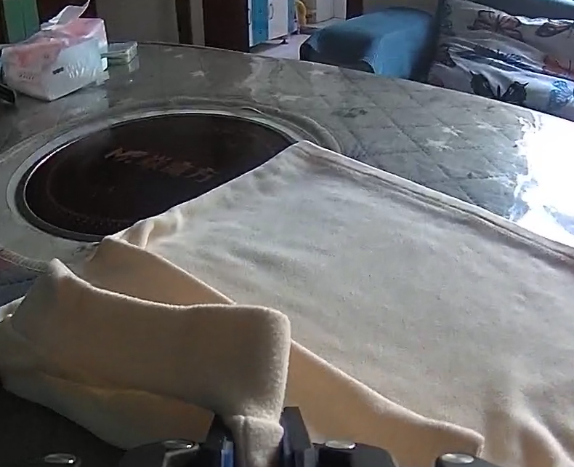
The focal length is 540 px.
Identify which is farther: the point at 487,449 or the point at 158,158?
the point at 158,158

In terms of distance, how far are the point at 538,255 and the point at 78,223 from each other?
0.31 m

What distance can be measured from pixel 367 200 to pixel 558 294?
5.65 inches

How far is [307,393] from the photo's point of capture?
0.694 feet

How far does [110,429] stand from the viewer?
18.2 cm

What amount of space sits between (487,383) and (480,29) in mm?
1816

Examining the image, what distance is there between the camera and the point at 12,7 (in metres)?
3.18

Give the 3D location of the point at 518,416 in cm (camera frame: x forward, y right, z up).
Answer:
(20.2, 9.8, -7.4)

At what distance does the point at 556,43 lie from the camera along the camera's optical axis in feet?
5.34

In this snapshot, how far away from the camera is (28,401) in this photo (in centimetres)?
21.3

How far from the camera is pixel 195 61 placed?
71.2cm

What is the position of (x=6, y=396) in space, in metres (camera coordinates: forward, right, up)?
(0.217, -0.129, -0.073)

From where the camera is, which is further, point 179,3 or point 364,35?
point 179,3

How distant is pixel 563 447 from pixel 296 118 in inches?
15.54

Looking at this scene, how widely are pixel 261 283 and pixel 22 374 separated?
132 mm

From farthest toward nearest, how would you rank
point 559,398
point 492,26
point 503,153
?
1. point 492,26
2. point 503,153
3. point 559,398

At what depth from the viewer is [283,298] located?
275mm

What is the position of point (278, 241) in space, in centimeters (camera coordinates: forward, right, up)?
(32.2, -0.5, -0.5)

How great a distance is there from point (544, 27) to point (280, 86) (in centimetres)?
149.5

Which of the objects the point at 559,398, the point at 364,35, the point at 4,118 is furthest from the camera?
the point at 364,35

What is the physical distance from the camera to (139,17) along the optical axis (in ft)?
8.50

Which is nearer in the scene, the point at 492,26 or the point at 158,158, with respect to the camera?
the point at 158,158

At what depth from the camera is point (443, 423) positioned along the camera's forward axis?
19.5cm
